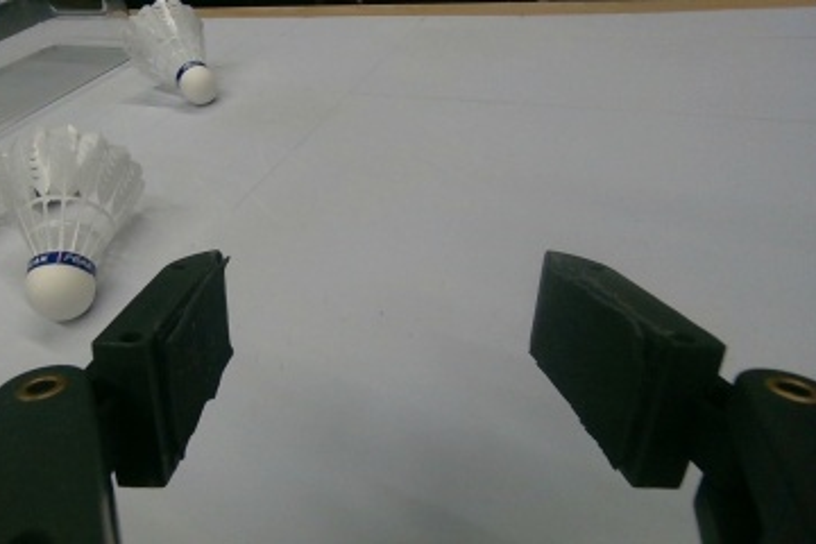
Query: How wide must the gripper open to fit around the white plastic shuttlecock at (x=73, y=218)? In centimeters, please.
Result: around 5.0cm
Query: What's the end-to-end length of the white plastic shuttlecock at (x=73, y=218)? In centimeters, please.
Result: around 7.4cm
